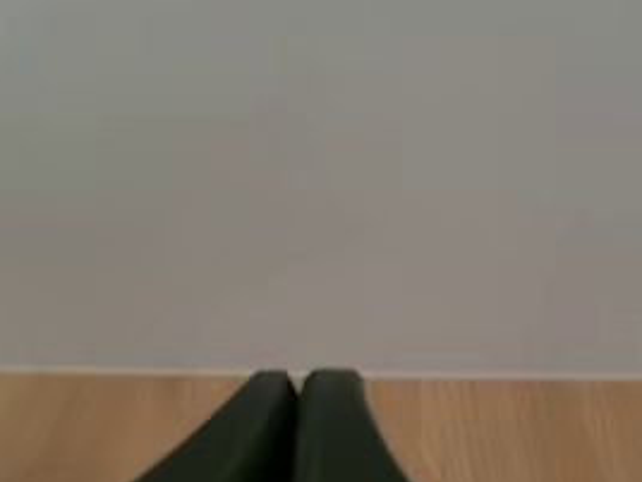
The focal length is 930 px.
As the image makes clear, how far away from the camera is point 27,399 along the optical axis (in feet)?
1.608

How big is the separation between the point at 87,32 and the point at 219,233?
117 millimetres

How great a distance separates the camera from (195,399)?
48.9cm

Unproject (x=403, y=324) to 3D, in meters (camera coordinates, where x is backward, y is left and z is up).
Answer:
(-0.491, -0.044, -0.043)

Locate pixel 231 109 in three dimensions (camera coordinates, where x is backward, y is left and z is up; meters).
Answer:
(-0.440, 0.042, 0.063)

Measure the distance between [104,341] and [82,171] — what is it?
10.0 cm

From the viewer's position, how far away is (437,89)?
425 mm

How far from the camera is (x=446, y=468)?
43.6 centimetres

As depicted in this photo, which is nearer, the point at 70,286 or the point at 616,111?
the point at 616,111

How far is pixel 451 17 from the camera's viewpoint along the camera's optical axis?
40.7 centimetres

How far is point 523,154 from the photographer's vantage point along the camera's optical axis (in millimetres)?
437

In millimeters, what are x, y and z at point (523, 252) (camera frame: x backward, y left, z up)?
(-464, -102, -6)

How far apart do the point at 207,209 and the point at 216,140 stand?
0.038 meters

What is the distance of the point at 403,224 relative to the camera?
0.462m

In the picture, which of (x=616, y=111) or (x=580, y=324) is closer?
(x=616, y=111)

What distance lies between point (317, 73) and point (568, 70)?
116 millimetres

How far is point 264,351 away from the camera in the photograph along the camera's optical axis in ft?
1.663

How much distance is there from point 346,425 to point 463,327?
0.394 m

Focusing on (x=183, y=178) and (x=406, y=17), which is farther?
(x=183, y=178)

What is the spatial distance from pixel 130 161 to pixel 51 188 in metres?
0.044

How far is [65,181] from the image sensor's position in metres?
0.467

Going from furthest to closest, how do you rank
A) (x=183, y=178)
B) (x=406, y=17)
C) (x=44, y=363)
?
(x=44, y=363) > (x=183, y=178) > (x=406, y=17)

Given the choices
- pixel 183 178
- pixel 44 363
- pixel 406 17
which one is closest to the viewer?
pixel 406 17
